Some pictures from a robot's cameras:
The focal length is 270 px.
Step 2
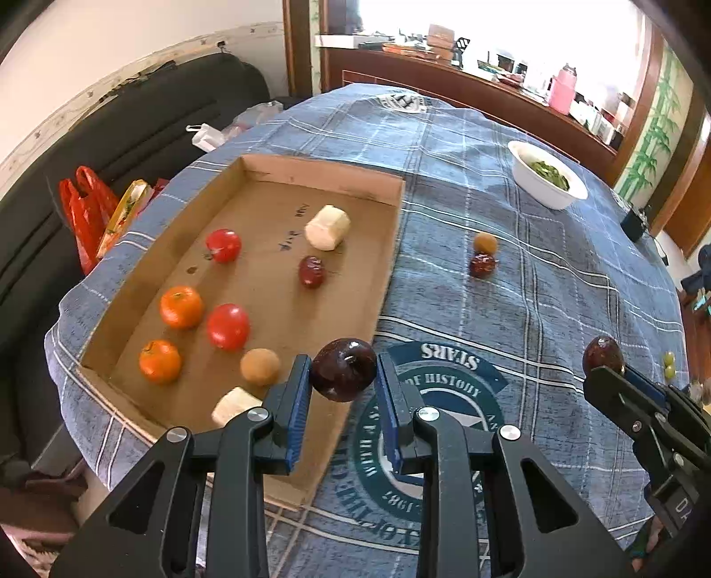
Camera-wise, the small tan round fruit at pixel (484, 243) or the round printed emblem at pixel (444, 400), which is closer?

The round printed emblem

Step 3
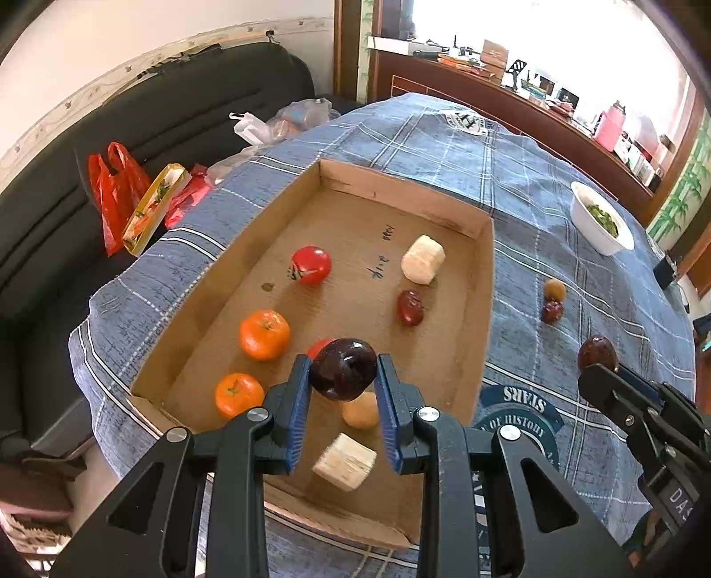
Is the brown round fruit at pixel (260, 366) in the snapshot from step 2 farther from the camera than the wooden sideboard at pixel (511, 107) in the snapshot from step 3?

No

